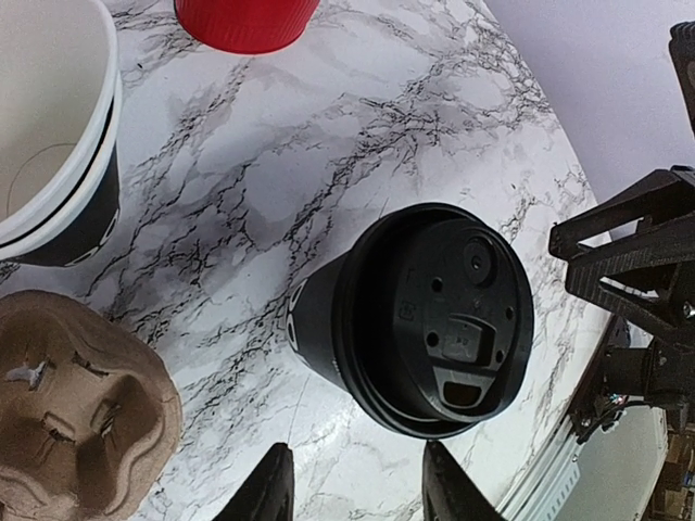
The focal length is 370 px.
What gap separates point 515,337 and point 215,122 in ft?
0.67

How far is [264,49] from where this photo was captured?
22.3 cm

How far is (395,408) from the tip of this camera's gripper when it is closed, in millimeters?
28

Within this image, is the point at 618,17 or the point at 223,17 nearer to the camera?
the point at 223,17

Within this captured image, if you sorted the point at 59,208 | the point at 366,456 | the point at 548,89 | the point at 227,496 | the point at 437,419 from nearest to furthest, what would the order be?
1. the point at 59,208
2. the point at 437,419
3. the point at 227,496
4. the point at 366,456
5. the point at 548,89

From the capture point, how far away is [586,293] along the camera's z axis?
13.4 cm

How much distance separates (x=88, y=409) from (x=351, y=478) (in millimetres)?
168

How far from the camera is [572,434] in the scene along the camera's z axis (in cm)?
35.0

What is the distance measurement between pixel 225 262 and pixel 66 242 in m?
0.10

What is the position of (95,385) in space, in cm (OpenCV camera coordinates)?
(-13.6, 6.2, 15.3)

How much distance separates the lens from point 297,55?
239mm

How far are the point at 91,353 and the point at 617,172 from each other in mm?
603

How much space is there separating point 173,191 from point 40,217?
0.13 metres

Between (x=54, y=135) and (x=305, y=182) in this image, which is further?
(x=305, y=182)

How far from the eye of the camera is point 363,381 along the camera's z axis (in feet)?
0.38

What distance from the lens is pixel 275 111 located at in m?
0.23

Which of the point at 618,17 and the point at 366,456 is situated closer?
the point at 366,456

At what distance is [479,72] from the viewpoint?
34.1 cm

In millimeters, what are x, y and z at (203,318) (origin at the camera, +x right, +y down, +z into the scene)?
(-83, 28, 190)

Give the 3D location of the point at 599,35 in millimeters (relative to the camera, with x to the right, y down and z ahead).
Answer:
(330, -312, 347)

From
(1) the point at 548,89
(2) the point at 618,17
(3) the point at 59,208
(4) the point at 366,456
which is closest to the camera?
(3) the point at 59,208

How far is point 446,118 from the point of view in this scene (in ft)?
0.99

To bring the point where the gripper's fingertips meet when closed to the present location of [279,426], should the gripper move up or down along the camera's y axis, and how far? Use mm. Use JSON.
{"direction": "down", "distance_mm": 41}

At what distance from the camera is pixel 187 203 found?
193 millimetres

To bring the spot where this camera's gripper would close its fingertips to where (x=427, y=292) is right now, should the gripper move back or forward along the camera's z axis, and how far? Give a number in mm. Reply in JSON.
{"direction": "forward", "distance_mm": 18}

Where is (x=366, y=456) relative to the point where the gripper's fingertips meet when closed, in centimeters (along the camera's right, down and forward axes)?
(0.7, 7.4, 13.2)

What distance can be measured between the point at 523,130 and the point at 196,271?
1.189 feet
